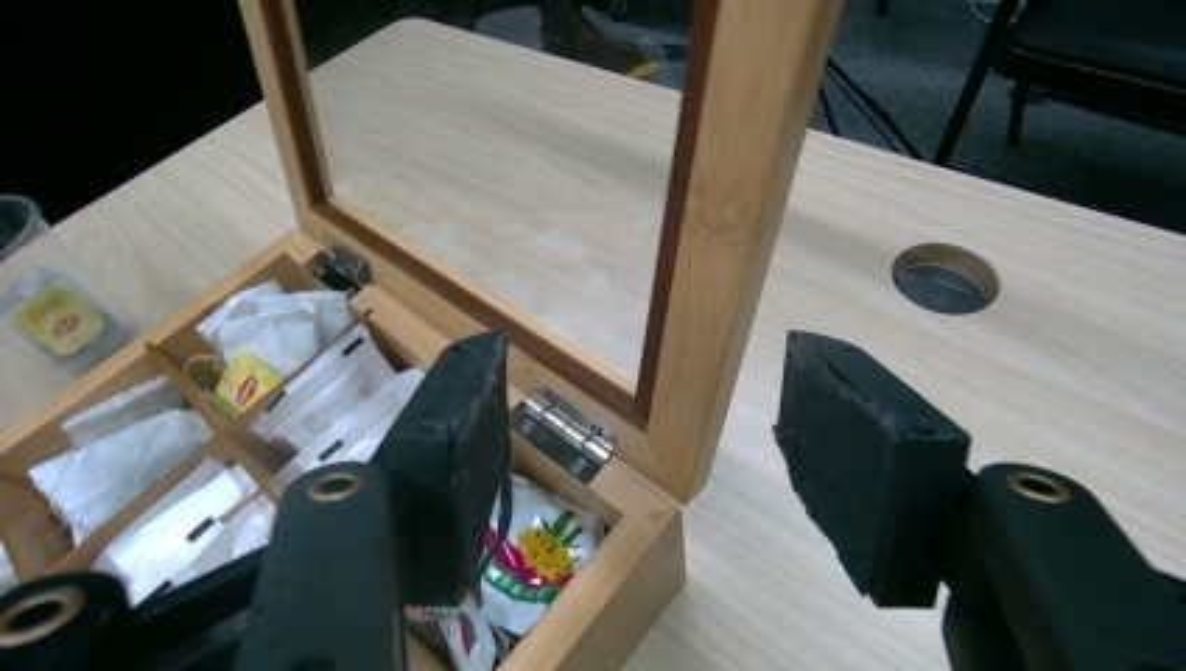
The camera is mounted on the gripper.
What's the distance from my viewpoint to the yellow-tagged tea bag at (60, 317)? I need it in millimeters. 332 millimeters.
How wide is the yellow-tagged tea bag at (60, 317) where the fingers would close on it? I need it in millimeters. 36 millimeters.
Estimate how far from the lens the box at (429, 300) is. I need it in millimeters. 235 millimeters.
